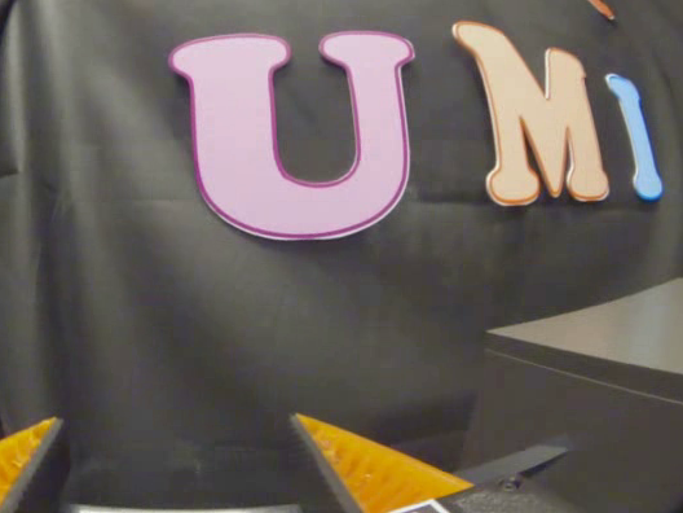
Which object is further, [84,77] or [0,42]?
[84,77]

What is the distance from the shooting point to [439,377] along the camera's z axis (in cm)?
56.0

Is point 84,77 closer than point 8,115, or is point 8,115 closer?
point 8,115

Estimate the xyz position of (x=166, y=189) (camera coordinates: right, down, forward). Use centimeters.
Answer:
(-20.2, -9.1, 46.1)

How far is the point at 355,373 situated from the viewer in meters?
0.526

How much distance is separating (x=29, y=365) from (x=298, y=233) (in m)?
0.348

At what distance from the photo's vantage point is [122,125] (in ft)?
1.442

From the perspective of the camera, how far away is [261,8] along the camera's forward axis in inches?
18.47

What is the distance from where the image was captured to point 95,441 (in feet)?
1.349

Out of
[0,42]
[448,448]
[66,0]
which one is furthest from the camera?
[448,448]

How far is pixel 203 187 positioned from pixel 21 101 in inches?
9.68

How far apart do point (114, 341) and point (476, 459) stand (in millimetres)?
408

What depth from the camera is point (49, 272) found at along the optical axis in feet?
1.202

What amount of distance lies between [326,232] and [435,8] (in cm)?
43.2

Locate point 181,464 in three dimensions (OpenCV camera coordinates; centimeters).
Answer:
(-18.1, 31.3, 46.1)

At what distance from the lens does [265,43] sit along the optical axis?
47.2 centimetres

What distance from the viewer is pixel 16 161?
0.328m

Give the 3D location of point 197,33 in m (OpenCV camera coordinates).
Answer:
(-0.159, -0.332, 0.453)

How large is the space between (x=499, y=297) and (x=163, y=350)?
0.458 metres

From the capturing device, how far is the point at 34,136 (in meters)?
0.352

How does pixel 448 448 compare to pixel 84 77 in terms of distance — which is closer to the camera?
pixel 84 77

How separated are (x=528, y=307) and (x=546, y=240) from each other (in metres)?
0.114

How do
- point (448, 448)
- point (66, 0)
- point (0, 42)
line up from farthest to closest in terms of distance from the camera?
point (448, 448), point (66, 0), point (0, 42)
